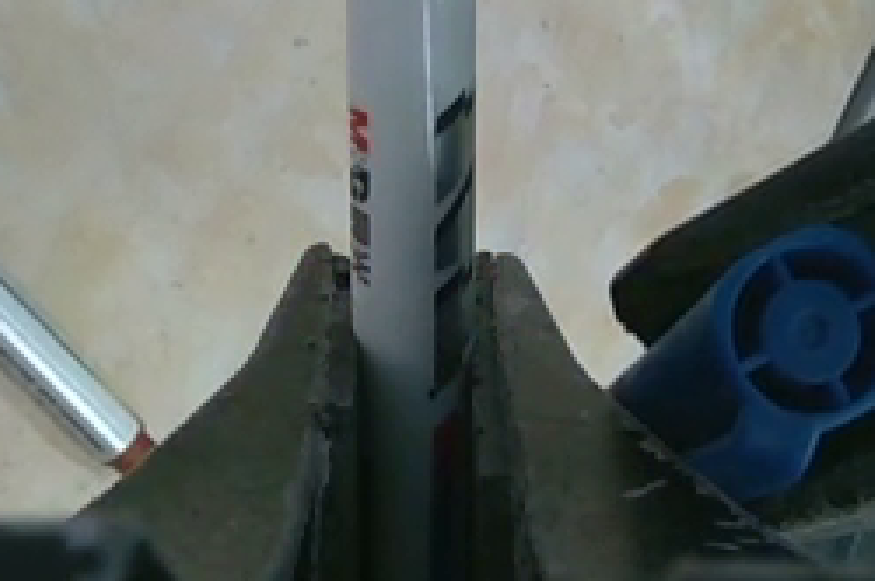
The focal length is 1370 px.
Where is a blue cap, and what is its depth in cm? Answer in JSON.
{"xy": [796, 348], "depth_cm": 8.3}
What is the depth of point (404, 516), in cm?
11.5
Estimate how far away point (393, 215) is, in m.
0.107
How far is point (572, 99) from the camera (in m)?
0.342
